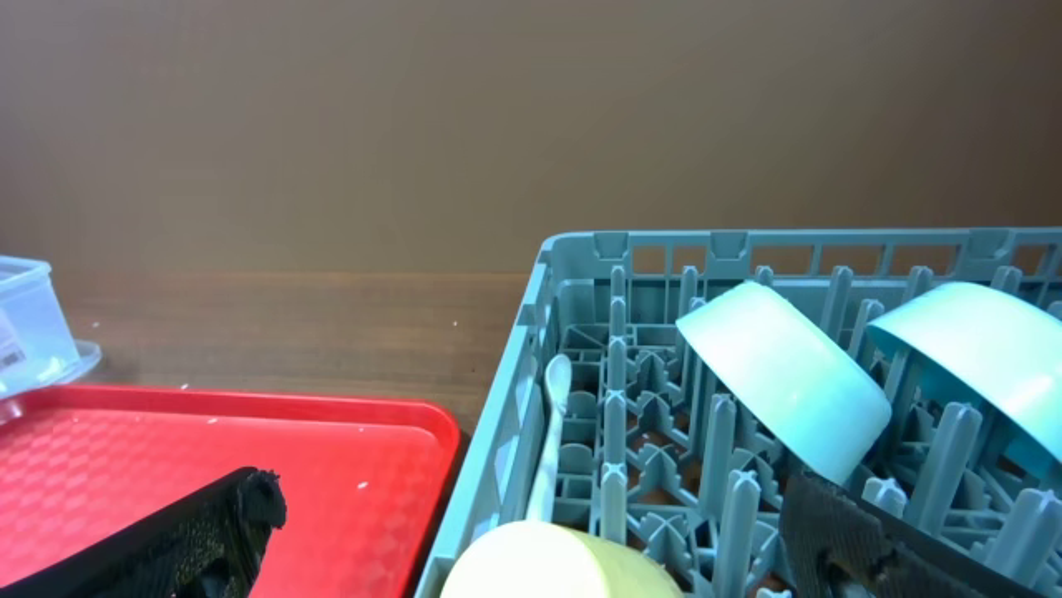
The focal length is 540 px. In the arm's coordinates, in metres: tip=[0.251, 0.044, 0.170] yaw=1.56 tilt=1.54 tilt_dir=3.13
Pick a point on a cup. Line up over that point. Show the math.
Cup: at (548, 570)
Where the gripper would land: below the picture
Offset right in the picture ≈ 0.003 m
Offset up in the picture ≈ 0.038 m
Picture right, in the arm's axes = (cos(yaw), sin(yaw)) = (cos(1.56), sin(1.56)) = (0.011, 1.000)
Picture up, in the arm's axes = (-sin(yaw), cos(yaw)) = (-1.000, 0.011)
Move = offset right * picture right + offset up * picture up = 0.003 * (0.011, 1.000) + 0.038 * (-1.000, 0.011) = (-0.038, 0.003) m
New position = tip + move = (0.251, 0.044) + (-0.038, 0.003) = (0.213, 0.047) m
Distance to move = sqrt((-0.038)^2 + 0.003^2) = 0.038 m
Already lined up (within 0.02 m)? 0.038 >= 0.02, so no
